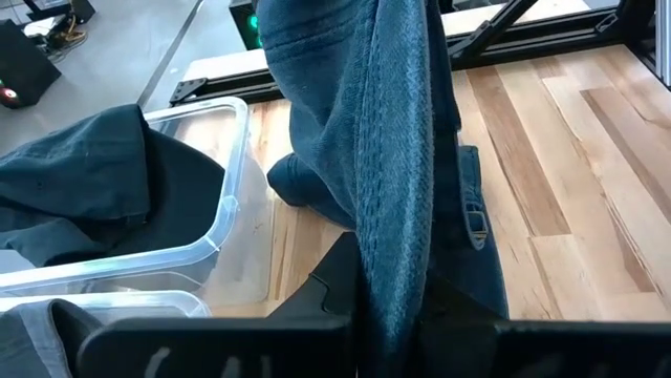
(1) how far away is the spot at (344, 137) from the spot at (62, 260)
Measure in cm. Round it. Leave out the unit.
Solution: 31
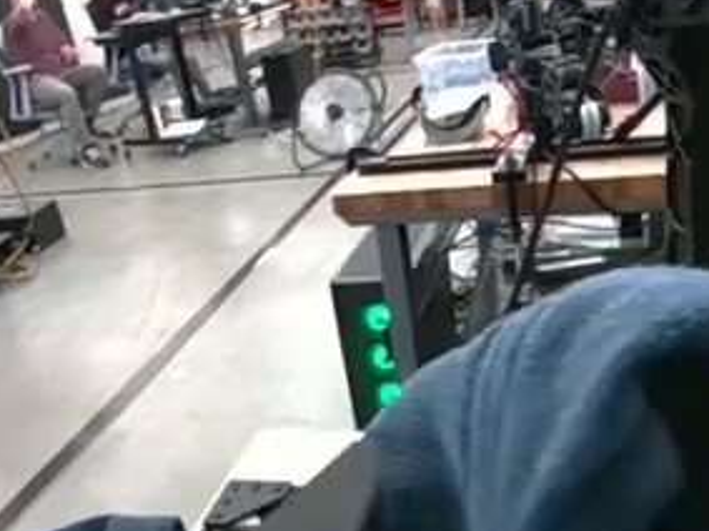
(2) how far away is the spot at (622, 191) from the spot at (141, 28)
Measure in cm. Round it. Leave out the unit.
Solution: 463
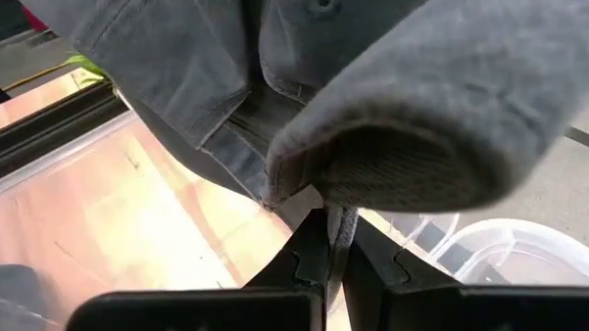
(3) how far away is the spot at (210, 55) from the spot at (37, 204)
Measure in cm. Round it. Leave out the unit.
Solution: 39
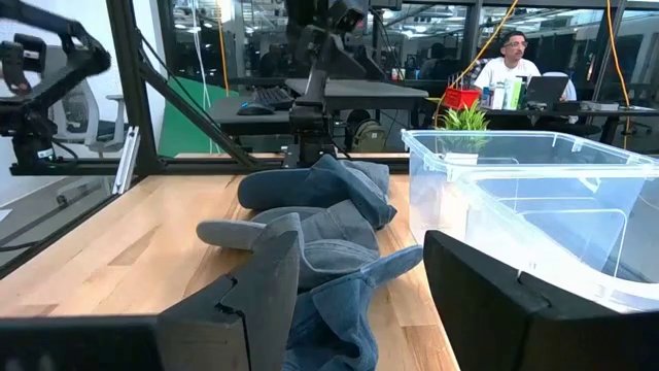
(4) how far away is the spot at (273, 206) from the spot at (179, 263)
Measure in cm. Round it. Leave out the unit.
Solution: 16
